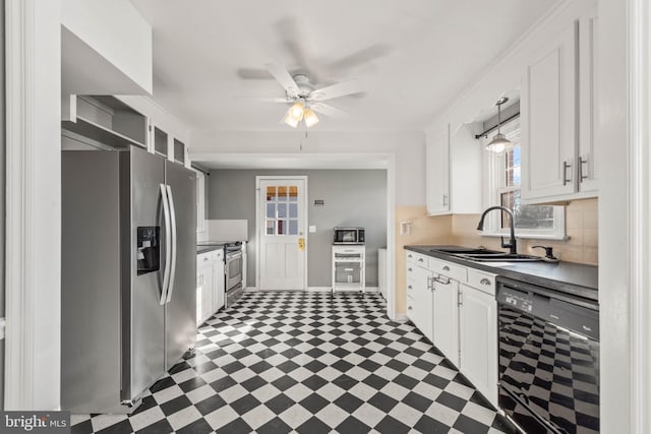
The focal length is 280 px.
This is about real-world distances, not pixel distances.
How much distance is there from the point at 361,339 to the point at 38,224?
265 cm

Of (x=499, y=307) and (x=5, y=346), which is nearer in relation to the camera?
(x=5, y=346)

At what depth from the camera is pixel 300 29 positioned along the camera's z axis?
1692 mm

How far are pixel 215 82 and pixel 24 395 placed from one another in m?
2.26

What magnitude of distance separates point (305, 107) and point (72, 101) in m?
1.55

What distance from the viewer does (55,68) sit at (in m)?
0.84

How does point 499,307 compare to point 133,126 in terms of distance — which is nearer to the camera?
point 499,307

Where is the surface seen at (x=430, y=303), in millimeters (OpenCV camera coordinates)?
(970, 796, 2578)

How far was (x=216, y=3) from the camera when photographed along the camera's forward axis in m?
1.48

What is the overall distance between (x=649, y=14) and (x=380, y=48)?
4.75 feet

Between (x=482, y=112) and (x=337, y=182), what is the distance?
272 cm

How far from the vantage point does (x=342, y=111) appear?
2.40 metres

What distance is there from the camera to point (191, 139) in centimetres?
350

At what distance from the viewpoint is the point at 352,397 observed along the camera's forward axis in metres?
1.88

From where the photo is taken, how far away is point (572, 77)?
4.73ft

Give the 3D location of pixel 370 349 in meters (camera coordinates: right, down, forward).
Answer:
(0.42, 1.23, 2.61)

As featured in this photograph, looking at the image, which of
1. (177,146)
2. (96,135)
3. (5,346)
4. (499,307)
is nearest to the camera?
(5,346)

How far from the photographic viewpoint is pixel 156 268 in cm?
194

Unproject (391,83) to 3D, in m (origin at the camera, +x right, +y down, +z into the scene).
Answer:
(0.55, -1.12, 2.36)

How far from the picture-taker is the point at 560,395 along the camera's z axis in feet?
4.05

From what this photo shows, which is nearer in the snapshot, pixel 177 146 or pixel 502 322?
pixel 502 322

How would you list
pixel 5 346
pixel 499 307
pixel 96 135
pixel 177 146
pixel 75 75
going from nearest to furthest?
pixel 5 346
pixel 75 75
pixel 499 307
pixel 96 135
pixel 177 146

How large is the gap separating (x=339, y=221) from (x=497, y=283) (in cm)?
346
